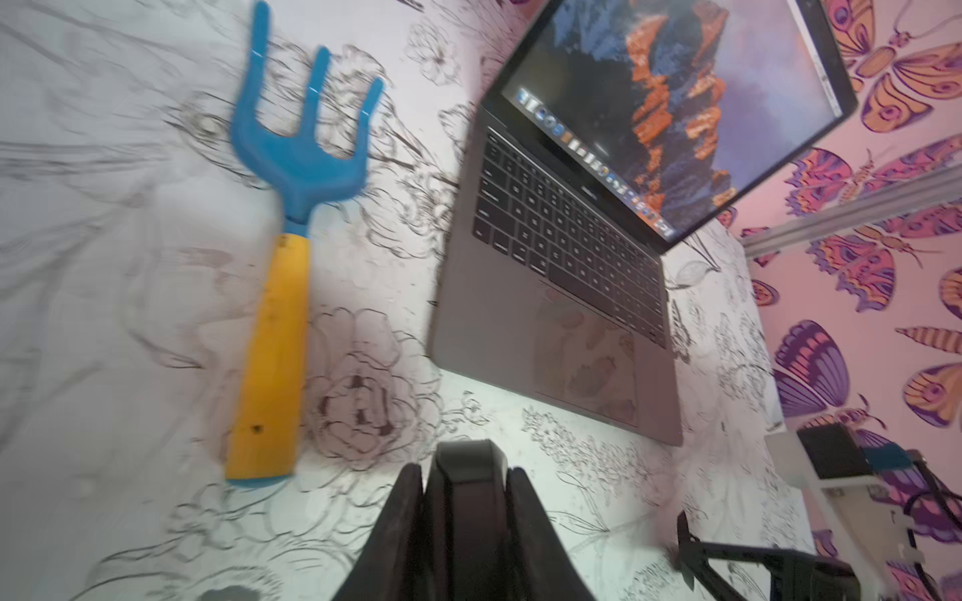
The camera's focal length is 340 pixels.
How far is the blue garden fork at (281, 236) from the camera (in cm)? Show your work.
True size ≈ 22.7 cm
Edges: (235, 483), (316, 54)
Size in pixels = √((316 − 235)² + (483 − 54)²) = 437 px
Distance from the camera = focal length × true size ÷ size in pixels = 340 × 22.7 ÷ 437 = 17.7 cm
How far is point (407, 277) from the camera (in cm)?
21.7
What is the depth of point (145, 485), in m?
0.127
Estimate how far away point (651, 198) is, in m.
0.366
